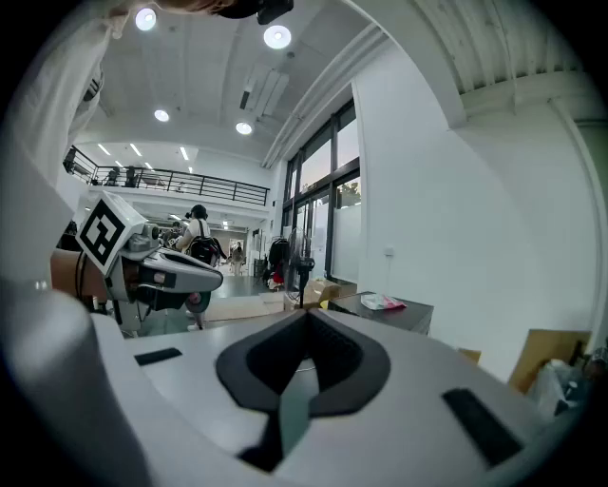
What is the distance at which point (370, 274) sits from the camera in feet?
4.85

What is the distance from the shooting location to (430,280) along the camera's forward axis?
924 millimetres

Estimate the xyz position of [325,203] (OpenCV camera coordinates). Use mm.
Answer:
(358, -758, 2754)

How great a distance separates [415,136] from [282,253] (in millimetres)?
3092

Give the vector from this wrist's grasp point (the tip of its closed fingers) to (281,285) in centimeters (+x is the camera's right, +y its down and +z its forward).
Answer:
(-61.4, 102.3, 329.5)

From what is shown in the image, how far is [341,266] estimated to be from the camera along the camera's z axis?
2285mm

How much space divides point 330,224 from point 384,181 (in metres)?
1.30

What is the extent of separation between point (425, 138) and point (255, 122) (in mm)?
4459

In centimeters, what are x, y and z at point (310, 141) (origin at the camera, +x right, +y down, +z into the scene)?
(8.4, -275.7, 348.4)

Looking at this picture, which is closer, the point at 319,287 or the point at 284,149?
the point at 319,287

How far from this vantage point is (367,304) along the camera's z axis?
809 millimetres

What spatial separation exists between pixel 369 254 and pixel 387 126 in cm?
151.7

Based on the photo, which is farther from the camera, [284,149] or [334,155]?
[284,149]

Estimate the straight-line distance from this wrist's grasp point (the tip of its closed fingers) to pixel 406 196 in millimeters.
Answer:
1468

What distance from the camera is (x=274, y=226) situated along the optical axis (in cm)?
438.4

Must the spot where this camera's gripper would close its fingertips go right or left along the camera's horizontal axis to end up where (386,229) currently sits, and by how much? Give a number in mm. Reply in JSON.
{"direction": "right", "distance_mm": 800}

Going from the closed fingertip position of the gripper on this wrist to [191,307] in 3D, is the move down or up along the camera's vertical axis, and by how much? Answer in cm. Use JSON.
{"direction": "down", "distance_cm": 3.8}

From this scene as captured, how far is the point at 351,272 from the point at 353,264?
128 mm

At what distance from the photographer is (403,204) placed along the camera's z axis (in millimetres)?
1174

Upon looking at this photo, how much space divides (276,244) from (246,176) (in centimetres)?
306.7

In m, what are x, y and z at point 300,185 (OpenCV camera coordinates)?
(-0.173, -1.504, 3.729)

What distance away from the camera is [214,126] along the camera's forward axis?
3455 mm

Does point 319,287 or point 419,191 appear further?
point 319,287

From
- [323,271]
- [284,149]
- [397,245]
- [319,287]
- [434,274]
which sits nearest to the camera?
[434,274]

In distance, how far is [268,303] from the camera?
2.67 meters

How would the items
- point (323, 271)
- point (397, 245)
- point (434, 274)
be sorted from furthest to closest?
1. point (323, 271)
2. point (397, 245)
3. point (434, 274)

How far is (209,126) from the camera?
3403 mm
